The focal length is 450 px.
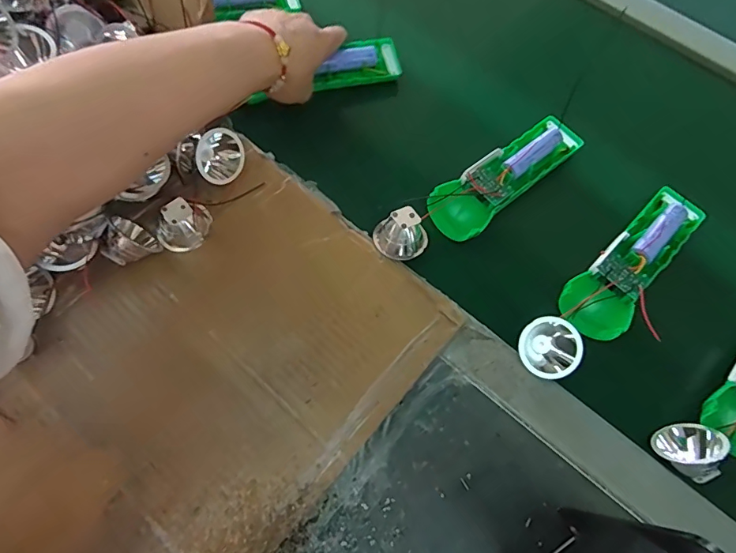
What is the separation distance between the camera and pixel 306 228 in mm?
368

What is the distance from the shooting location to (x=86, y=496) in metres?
0.286

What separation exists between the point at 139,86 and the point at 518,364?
0.300 meters

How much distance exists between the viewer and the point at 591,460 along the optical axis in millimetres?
316

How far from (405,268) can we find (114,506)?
253 mm

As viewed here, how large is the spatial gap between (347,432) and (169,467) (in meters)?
0.120

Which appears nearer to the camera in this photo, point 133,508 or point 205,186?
point 133,508

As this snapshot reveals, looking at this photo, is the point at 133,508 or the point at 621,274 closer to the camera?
the point at 133,508

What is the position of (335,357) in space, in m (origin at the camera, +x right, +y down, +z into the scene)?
(-0.024, 0.060, 0.338)

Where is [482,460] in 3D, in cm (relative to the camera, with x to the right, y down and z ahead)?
(7.9, 12.7, 31.4)

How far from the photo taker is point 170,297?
347 millimetres

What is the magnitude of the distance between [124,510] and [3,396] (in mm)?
112

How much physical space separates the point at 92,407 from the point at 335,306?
18.1 cm

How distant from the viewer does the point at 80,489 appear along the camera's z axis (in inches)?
11.32

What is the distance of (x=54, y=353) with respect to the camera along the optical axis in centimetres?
32.0

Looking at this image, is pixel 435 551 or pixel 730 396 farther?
pixel 730 396

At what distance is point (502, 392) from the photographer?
0.331 m

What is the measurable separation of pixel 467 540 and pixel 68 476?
0.851ft

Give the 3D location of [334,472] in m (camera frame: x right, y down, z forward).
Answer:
(-0.022, 0.131, 0.302)

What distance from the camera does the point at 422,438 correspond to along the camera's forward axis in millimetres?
319

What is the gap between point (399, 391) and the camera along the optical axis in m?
0.324
